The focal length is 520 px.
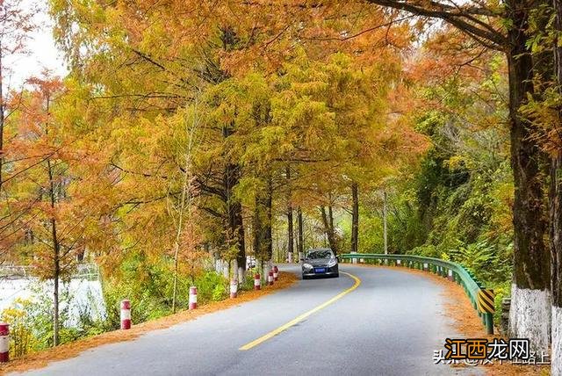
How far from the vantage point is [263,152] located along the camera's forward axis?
16578mm

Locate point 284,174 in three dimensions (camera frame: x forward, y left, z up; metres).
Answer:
(27.89, -0.17, 0.73)

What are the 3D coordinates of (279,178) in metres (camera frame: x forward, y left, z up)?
(23.05, 0.06, 0.41)

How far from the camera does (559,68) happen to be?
5.21 m

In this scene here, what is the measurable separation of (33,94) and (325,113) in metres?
8.04

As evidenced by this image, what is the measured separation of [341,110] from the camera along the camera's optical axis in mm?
18000

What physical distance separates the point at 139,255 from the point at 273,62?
452 inches

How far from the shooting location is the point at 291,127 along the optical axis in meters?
16.5

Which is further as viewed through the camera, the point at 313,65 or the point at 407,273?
the point at 407,273

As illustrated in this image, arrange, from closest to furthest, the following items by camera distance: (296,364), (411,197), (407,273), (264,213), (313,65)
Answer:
(296,364) → (313,65) → (264,213) → (407,273) → (411,197)

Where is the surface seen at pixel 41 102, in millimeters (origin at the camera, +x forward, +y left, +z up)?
(12820, 5908, 2114)

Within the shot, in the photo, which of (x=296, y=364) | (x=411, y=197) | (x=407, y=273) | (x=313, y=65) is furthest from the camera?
(x=411, y=197)

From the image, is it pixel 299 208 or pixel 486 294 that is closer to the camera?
pixel 486 294

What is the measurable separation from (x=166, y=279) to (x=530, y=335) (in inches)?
645

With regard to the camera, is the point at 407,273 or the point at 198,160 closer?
the point at 198,160

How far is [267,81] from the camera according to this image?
16.5m

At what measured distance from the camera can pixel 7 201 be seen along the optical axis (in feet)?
39.9

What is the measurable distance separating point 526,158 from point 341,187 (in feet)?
71.4

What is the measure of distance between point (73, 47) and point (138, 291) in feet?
29.9

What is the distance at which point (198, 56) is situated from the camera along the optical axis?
1784cm

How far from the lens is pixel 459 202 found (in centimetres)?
3023

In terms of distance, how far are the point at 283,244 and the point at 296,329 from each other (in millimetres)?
57568

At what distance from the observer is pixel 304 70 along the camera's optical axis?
16391 millimetres
